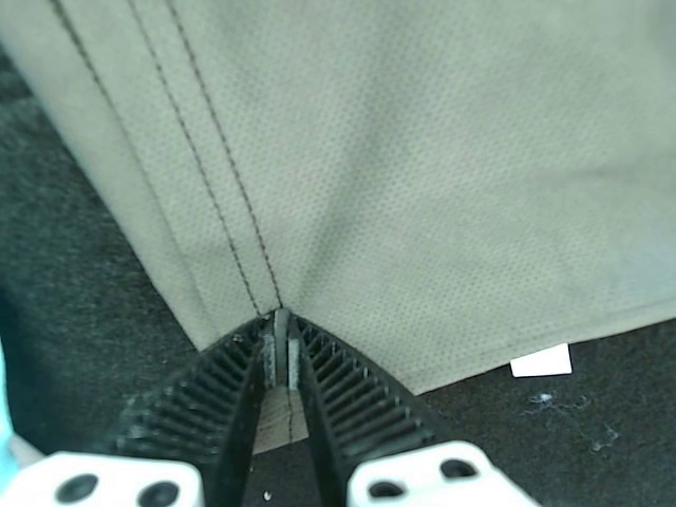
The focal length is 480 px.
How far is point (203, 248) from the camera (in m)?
0.140
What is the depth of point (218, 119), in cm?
13.1
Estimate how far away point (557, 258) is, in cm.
14.8
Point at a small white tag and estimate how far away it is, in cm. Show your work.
Position in the image: (550, 361)
Endpoints: (511, 369), (569, 358)
Apparent size = sqrt((569 - 511)^2 + (369 - 358)^2) = 59 px
Real size: about 2.0 cm
Distance from the camera = focal length * real size / apparent size = 480 * 2.0 / 59 = 16.3 cm
